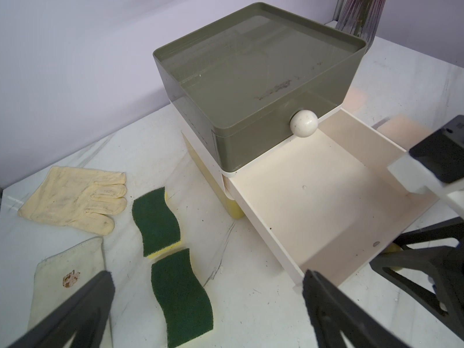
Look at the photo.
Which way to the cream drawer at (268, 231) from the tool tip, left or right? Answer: Right, as far as I can tell.
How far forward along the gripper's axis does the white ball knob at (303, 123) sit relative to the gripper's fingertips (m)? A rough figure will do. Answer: About 0.15 meters, forward only.
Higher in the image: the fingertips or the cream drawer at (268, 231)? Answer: In the image, the cream drawer at (268, 231) appears higher than the fingertips.
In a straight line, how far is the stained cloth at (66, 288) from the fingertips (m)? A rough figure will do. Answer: I'd put it at 0.38 meters.
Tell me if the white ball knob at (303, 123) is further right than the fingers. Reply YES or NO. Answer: YES
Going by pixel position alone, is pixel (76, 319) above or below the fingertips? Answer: In the picture, pixel (76, 319) is below the fingertips.
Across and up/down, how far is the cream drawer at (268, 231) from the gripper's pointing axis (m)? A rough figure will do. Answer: Move the gripper 0.06 meters right and 0.06 meters down.
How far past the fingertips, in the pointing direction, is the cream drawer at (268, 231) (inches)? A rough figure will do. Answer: Around 4 inches forward.
